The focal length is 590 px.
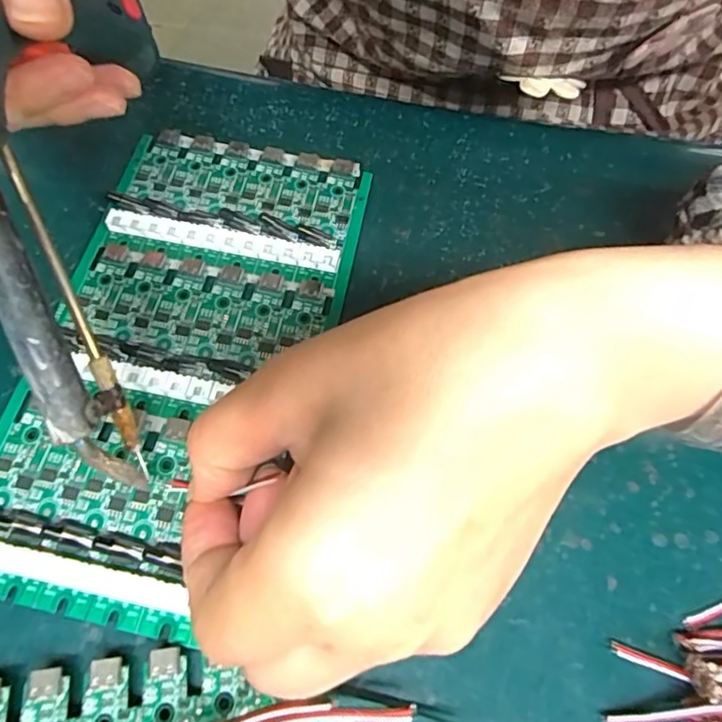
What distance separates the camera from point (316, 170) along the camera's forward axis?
25.0 centimetres

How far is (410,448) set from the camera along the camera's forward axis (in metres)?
0.13

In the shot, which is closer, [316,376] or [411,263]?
[316,376]

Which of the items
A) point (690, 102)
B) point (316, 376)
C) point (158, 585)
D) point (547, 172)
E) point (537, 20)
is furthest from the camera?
point (690, 102)

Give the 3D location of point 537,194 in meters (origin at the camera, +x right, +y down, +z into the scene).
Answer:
(0.077, -0.074, 0.254)

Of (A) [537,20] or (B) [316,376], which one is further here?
(A) [537,20]

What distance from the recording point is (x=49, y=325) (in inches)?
6.10

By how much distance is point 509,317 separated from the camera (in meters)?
0.13

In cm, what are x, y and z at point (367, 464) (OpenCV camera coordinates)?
(0.1, 2.1, 12.7)

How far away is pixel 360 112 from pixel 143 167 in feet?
0.34

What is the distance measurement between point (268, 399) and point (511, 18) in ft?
0.60

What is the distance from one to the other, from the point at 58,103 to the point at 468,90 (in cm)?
20.9

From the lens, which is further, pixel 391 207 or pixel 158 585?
pixel 391 207

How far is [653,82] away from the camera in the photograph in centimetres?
29.8

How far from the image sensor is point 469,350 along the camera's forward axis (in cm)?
13.1

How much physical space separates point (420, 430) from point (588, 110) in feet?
0.84

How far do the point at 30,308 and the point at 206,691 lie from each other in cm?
11.7

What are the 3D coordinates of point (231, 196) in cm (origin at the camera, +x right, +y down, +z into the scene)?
(-5.6, -7.2, 24.1)

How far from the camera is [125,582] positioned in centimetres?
18.0

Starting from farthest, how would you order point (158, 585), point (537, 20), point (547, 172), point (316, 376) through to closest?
1. point (547, 172)
2. point (537, 20)
3. point (158, 585)
4. point (316, 376)

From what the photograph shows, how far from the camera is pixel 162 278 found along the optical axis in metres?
0.23

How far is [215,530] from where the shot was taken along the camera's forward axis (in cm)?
17.4

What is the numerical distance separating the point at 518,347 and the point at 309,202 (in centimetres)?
14.1
